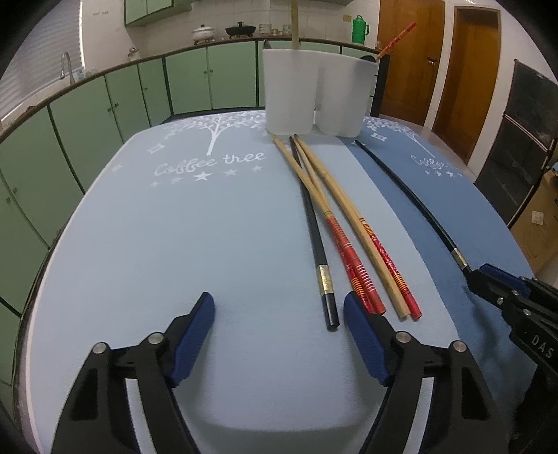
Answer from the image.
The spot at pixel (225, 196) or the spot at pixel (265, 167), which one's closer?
The spot at pixel (225, 196).

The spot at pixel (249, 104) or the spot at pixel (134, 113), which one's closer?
The spot at pixel (134, 113).

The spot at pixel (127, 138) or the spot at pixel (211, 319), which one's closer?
The spot at pixel (211, 319).

